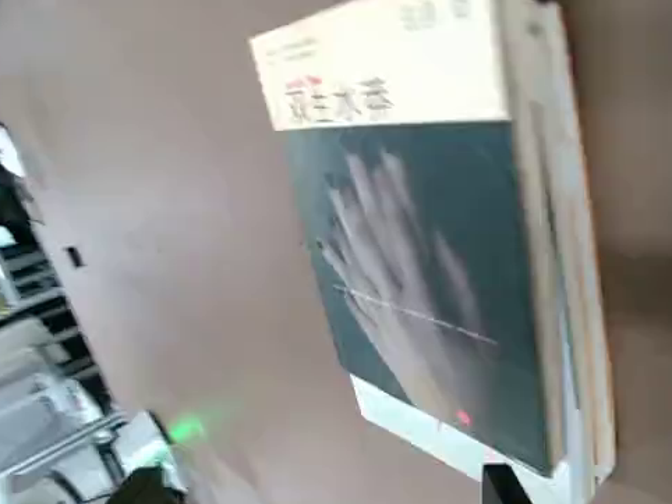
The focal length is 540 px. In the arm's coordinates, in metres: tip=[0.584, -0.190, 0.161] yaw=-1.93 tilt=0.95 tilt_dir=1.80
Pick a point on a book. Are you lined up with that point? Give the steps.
Book: at (421, 107)
Where the gripper would land, going straight down: (536, 317)
Offset right in the image ≈ -0.060 m
Offset up in the image ≈ 0.071 m
Image right, in the arm's axes = (cos(yaw), sin(yaw)) = (cos(-1.93), sin(-1.93)) = (-0.352, -0.936)
Image up, in the arm's axes = (-sin(yaw), cos(yaw)) = (0.936, -0.352)
Move = offset right × image right + offset up × image up = -0.060 × (-0.352, -0.936) + 0.071 × (0.936, -0.352) = (0.088, 0.031) m
New position = tip + move = (0.584, -0.190) + (0.088, 0.031) = (0.672, -0.159) m
Length of the move = √(0.088² + 0.031²) = 0.093 m
Lined up (within 0.02 m)? 0.093 ≥ 0.02, so no
